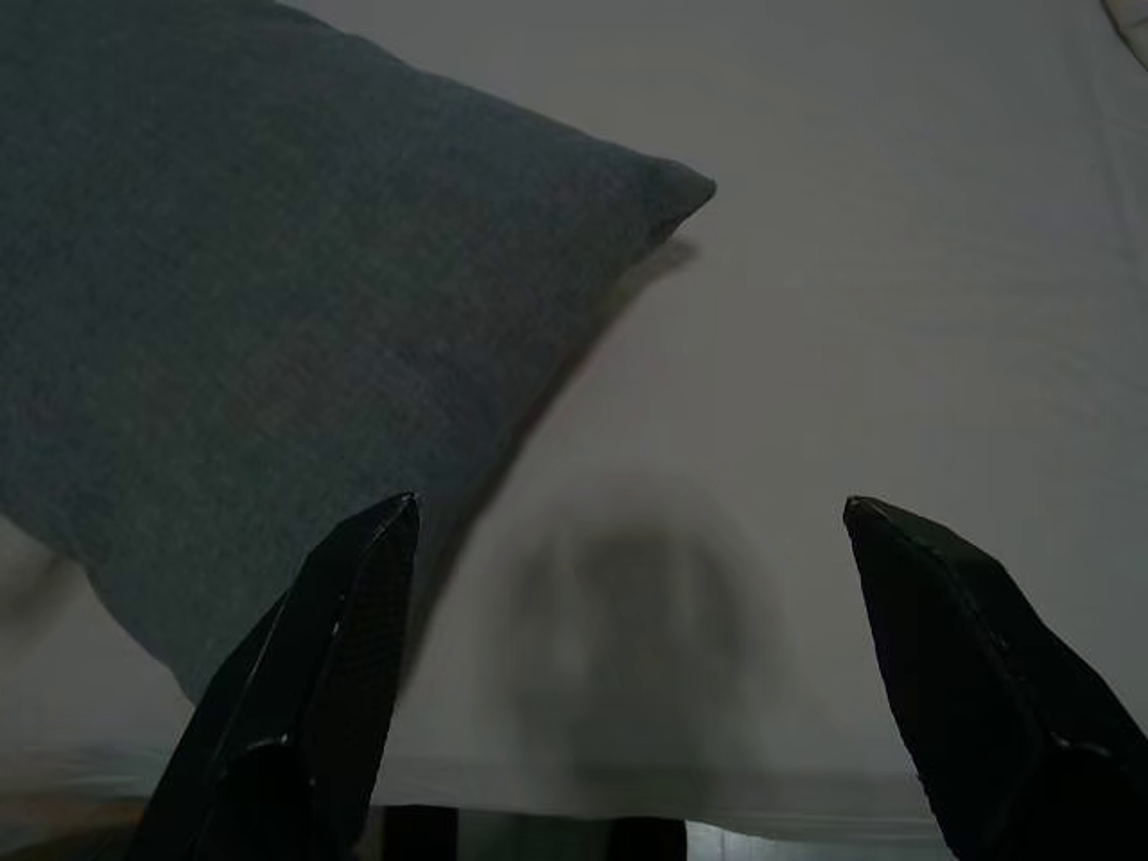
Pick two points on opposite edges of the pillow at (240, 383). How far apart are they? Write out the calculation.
Physical span: about 22.8 cm
Endpoints: (138, 639), (376, 47)
Span in the image = sqrt((376 - 138)^2 + (639 - 47)^2) = 638 px
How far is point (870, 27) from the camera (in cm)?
44.1
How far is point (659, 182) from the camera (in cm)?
28.4
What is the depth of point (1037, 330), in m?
0.338
